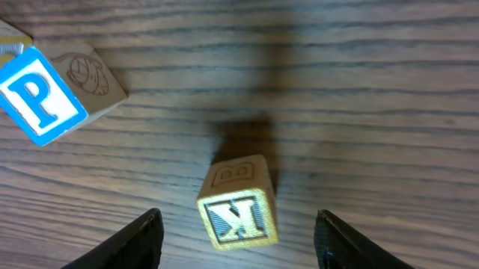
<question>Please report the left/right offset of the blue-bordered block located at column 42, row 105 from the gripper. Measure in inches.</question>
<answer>2.9 in to the left.</answer>
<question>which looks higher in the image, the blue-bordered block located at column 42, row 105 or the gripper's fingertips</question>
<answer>The blue-bordered block located at column 42, row 105.</answer>
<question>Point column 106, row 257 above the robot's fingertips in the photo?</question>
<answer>No.</answer>
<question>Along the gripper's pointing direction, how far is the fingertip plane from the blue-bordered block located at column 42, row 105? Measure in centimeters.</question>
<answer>Approx. 1.4 cm.</answer>
